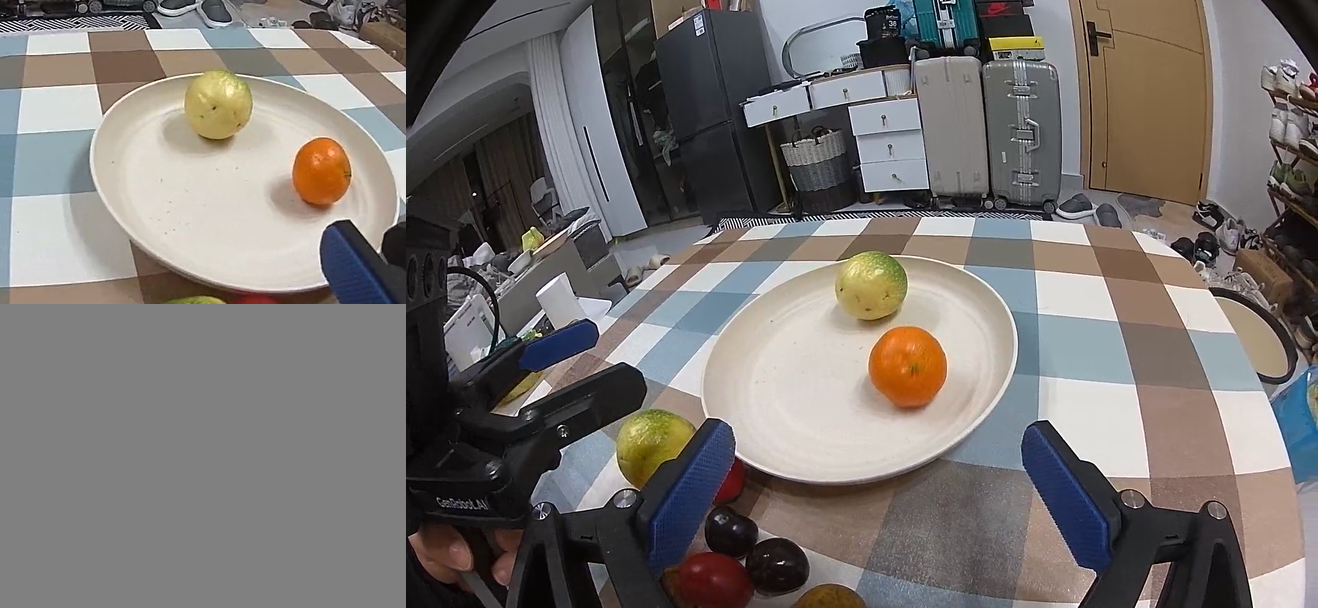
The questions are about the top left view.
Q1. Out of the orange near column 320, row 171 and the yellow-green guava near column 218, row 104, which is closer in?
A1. That would be the orange.

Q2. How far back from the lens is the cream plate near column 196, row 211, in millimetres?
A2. The depth is 243 millimetres.

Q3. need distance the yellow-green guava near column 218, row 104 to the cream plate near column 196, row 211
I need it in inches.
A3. Looks like 3.0 inches.

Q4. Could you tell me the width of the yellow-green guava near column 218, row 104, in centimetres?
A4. 5.0 centimetres wide.

